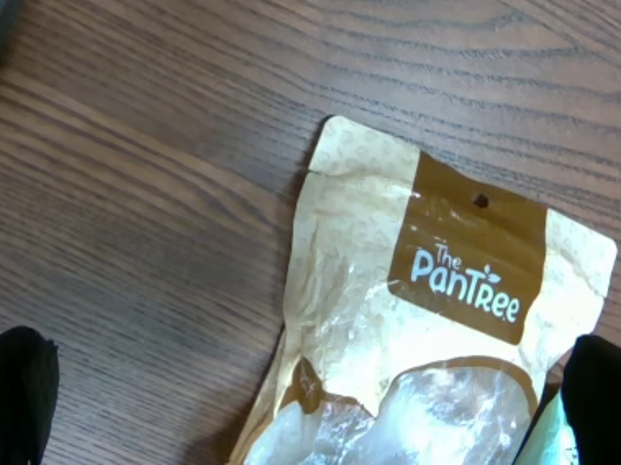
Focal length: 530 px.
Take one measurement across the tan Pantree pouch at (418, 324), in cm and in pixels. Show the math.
Physical size ≈ 12.4 cm
Edge pixels: (285, 289), (554, 360)
Size in the image = √((554 - 285)² + (360 - 289)²) = 278 px
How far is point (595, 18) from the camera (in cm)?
24.4
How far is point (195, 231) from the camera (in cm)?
23.5
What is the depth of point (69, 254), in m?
0.231
